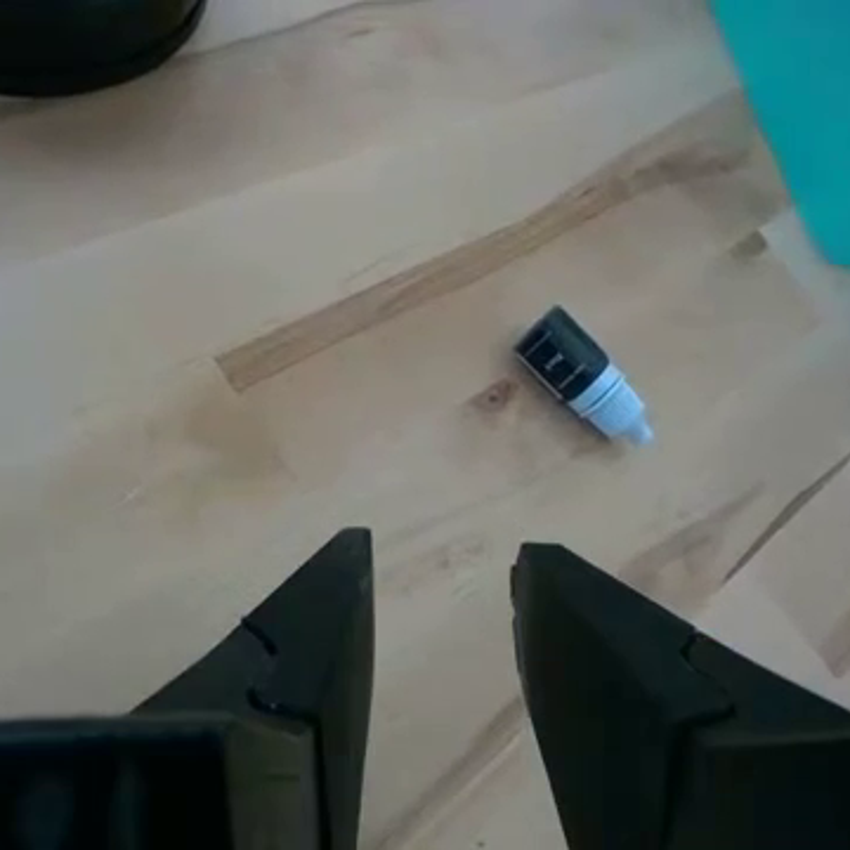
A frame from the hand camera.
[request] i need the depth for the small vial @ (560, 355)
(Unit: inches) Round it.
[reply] The small vial @ (560, 355) sits about 9in away.
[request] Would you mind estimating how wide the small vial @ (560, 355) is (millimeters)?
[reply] Around 17mm across.
